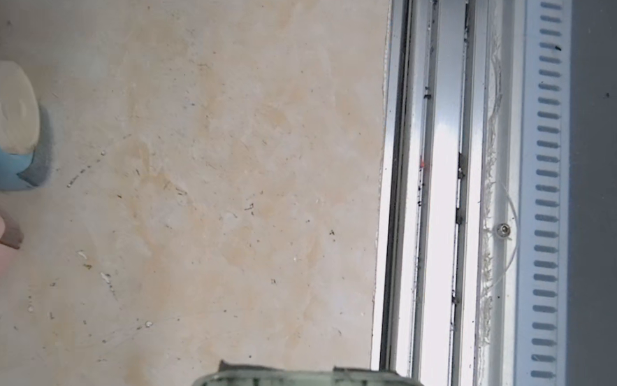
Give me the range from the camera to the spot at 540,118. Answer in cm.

Approximately 38.4 cm.

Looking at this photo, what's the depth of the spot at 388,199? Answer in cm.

The camera is 35.3 cm from the spot at 388,199.

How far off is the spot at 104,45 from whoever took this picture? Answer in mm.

Its depth is about 357 mm.

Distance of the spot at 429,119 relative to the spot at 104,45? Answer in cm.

Roughly 24.8 cm.

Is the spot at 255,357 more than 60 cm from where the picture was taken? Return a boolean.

false

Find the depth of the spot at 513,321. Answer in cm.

That's 33.8 cm.

